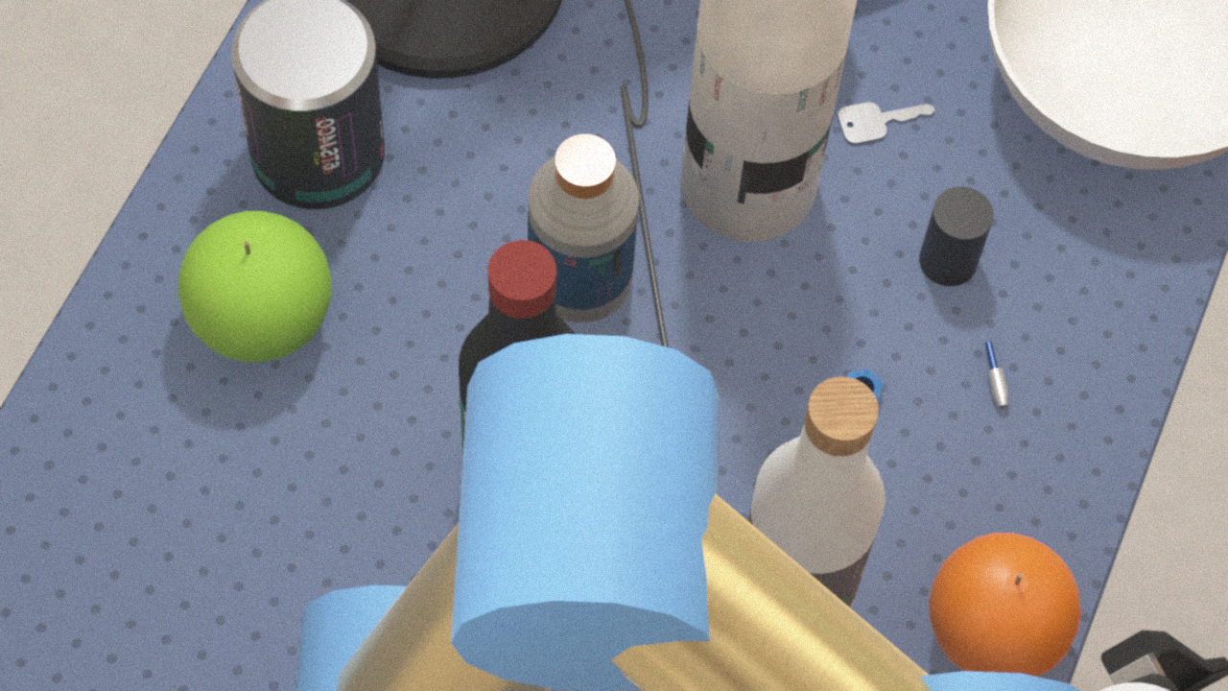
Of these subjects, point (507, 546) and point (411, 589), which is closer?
point (507, 546)

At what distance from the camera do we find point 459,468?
1.296 meters

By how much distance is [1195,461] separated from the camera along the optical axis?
2.336 m

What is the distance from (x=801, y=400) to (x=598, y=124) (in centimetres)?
20.2

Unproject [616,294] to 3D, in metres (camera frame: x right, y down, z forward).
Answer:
(0.001, -0.027, 1.323)

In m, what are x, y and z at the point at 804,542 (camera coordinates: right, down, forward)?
(0.087, 0.090, 1.129)

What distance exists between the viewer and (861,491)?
111.3 cm

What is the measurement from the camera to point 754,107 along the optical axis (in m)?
1.243

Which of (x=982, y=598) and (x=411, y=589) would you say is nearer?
(x=411, y=589)

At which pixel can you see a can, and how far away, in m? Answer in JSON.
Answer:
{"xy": [310, 101], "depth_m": 1.266}

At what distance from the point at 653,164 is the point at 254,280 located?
24.8cm

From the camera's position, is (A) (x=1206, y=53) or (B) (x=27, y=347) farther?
(B) (x=27, y=347)

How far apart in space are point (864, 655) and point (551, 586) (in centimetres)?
12.1

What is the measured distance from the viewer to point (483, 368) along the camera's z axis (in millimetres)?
898

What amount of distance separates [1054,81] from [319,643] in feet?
1.850

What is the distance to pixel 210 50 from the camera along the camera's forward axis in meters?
2.505

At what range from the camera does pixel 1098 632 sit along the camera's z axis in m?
2.255

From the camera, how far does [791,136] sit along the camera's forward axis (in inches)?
49.95
